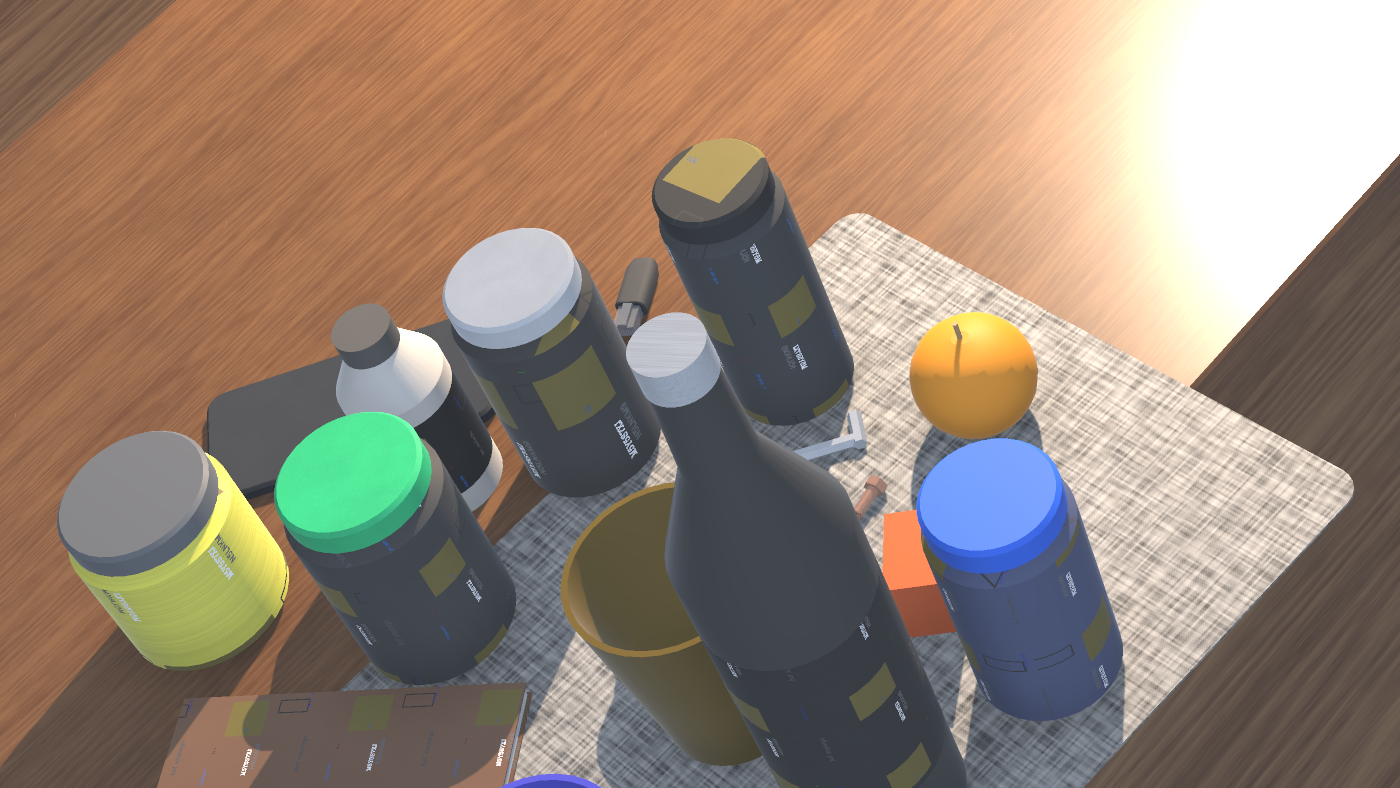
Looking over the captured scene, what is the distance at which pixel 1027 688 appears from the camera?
3.831 ft

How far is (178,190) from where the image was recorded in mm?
1609

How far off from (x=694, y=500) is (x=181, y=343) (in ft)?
1.90

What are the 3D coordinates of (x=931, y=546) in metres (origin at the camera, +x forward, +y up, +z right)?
(1.121, -0.062, 0.094)

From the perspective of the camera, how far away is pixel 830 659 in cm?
106.4

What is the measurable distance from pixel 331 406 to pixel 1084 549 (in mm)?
469

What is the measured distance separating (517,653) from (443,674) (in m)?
0.04

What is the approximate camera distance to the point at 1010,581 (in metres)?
1.11

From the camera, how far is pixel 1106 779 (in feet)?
6.64

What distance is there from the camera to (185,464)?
132.2 centimetres

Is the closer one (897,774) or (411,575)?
(897,774)

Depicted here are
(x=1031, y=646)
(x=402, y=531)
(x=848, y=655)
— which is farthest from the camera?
(x=402, y=531)

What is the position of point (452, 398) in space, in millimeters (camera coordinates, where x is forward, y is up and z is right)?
(1336, -2, -120)

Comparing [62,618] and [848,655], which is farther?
[62,618]

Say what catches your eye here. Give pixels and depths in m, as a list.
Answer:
- bottle (786,588): 1.033 m

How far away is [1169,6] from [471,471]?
1.453 ft

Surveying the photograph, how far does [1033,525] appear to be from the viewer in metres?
1.10

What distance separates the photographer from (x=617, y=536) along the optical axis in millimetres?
1207
